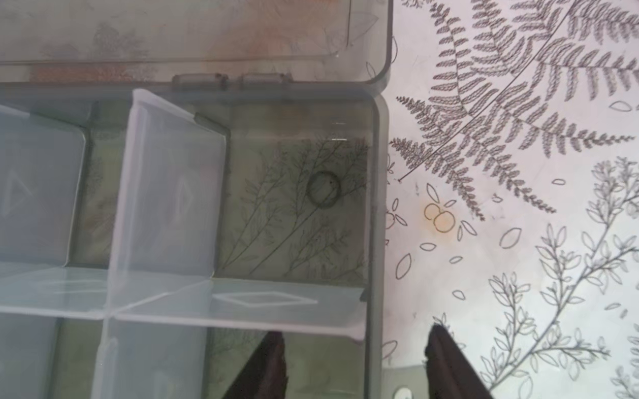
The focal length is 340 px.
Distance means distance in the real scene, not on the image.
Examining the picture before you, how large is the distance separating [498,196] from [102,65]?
0.204 meters

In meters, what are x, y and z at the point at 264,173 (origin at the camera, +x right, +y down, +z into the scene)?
(-0.024, -0.012, 0.162)

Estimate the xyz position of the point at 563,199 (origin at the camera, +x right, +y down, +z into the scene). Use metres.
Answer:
(0.100, 0.000, 0.131)

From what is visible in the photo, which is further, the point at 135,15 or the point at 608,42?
the point at 135,15

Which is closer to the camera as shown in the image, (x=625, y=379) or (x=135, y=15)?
(x=625, y=379)

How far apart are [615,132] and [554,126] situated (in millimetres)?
24

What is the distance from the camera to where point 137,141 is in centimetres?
11.2

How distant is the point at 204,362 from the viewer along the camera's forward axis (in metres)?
0.164

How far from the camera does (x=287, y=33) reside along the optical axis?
0.162 meters

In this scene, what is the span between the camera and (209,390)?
164 mm

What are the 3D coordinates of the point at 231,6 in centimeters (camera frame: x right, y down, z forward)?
(-4.4, -9.2, 17.0)

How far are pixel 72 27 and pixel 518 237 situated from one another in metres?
0.245

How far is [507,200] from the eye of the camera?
5.35 inches

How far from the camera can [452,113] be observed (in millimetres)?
142

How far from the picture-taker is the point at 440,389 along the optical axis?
83 mm

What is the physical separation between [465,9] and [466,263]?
0.106 m

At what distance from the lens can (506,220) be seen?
13.6cm

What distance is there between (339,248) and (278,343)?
0.209 ft

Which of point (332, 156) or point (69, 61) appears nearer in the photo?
point (332, 156)

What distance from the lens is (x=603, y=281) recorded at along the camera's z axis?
0.127 metres

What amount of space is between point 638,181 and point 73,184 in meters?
0.255
